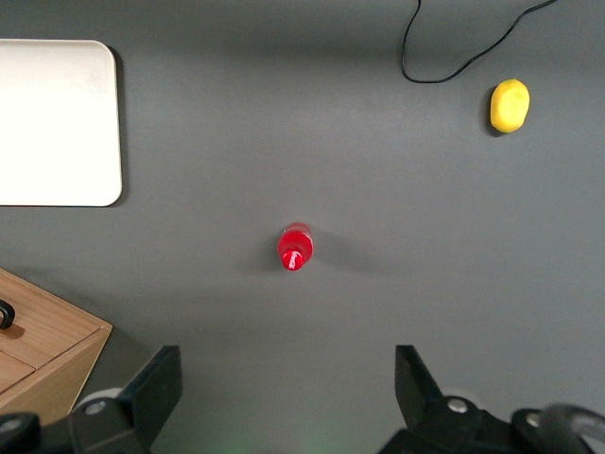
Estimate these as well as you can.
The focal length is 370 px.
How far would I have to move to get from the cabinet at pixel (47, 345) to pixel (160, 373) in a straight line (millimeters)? The cabinet at pixel (47, 345) and pixel (160, 373) are 549 millimeters apart.
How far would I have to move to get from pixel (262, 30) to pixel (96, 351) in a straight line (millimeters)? Pixel (262, 30) and pixel (96, 351) are 620 millimeters apart.
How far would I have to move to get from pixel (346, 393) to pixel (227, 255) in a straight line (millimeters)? Pixel (346, 393) and pixel (227, 255) are 343 millimeters apart.
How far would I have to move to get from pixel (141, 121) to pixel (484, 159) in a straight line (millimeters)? Pixel (141, 121) and pixel (484, 159) are 590 millimeters apart.
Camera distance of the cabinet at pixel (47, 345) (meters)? The cabinet at pixel (47, 345) lies at roughly 0.54 meters from the camera.
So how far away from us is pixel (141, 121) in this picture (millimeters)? Pixel (141, 121) has a depth from the camera of 609 millimeters.
